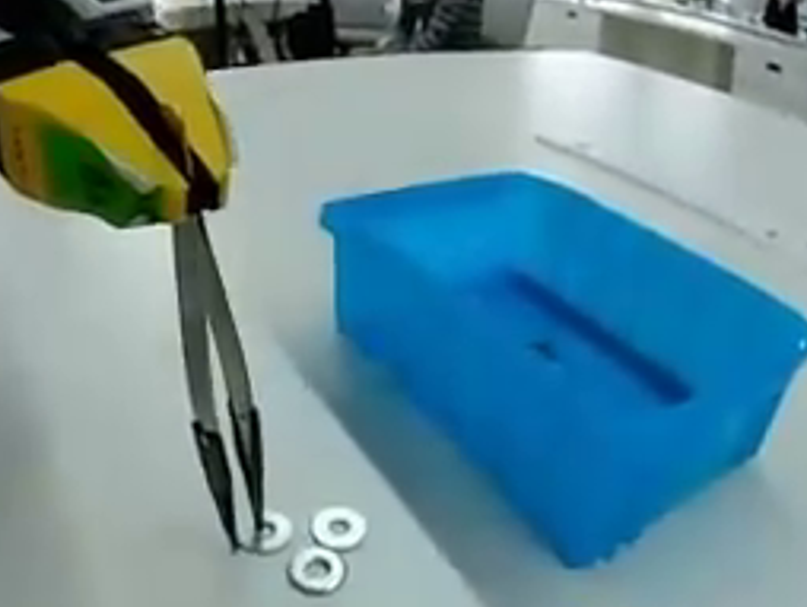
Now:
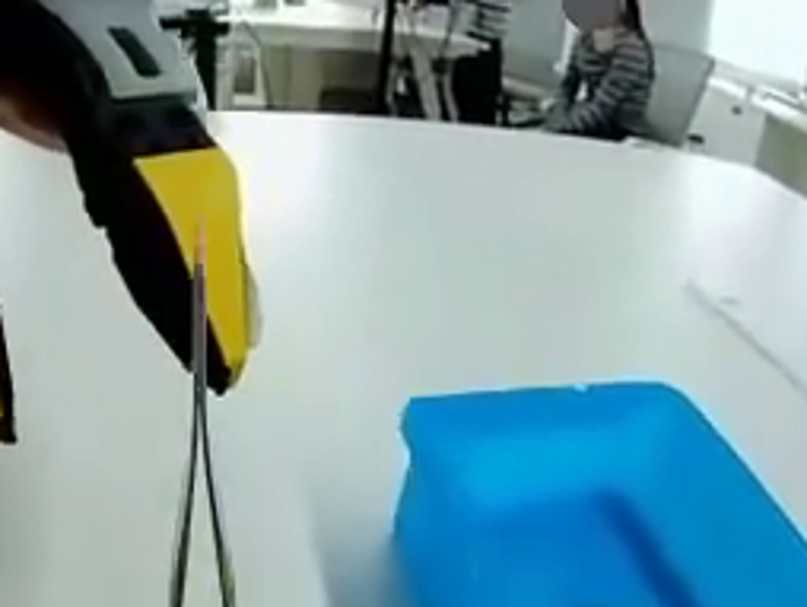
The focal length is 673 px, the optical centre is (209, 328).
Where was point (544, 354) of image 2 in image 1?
hidden
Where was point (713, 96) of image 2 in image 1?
[545, 6]
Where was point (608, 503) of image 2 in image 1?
[508, 276]
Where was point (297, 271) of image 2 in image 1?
hidden
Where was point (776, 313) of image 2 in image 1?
[628, 145]
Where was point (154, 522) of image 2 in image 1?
[141, 363]
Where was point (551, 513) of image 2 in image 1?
[465, 291]
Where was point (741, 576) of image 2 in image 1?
[638, 290]
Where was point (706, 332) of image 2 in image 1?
[566, 166]
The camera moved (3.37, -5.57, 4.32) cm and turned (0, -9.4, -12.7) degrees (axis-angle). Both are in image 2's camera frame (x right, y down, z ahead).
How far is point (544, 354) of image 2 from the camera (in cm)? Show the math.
In image 1: hidden, so can't triangulate
Estimated depth ≈ 33.1 cm
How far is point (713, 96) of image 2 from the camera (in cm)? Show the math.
In image 1: (545, 6)
Lens distortion: too large to triangulate
Estimated depth ≈ 241.3 cm
